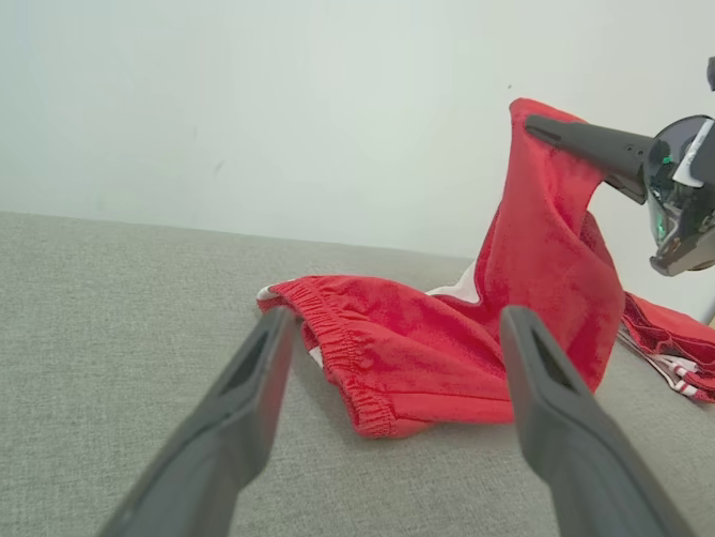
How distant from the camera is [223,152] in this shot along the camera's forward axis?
0.60 metres

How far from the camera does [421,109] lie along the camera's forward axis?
669 mm

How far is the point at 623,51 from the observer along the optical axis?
74.7 centimetres

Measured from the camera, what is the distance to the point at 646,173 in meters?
0.24

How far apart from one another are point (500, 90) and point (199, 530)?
0.72m

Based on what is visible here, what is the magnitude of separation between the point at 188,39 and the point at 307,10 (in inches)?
5.08

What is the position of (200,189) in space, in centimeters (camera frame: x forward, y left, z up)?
(61.3, 18.1, 9.0)

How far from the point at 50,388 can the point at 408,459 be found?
16.3 centimetres

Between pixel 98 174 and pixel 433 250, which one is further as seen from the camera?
pixel 433 250

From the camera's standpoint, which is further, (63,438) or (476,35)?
(476,35)

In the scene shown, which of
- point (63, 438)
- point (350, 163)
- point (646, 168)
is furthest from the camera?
point (350, 163)

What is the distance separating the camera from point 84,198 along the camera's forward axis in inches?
22.46

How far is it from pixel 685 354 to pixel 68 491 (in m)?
0.46

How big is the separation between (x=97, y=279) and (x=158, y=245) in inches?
2.87

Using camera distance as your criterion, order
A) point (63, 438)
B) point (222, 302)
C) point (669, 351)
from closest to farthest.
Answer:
point (63, 438)
point (222, 302)
point (669, 351)

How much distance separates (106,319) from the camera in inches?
10.93

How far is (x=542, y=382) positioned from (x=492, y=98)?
68.5cm

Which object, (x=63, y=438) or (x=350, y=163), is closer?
(x=63, y=438)

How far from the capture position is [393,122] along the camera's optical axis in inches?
26.14

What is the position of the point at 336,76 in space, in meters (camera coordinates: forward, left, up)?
(0.610, 0.025, 0.223)

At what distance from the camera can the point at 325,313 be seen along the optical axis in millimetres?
282

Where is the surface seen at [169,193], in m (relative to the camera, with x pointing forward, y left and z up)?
(0.602, 0.213, 0.085)

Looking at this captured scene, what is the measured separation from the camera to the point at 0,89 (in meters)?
0.50
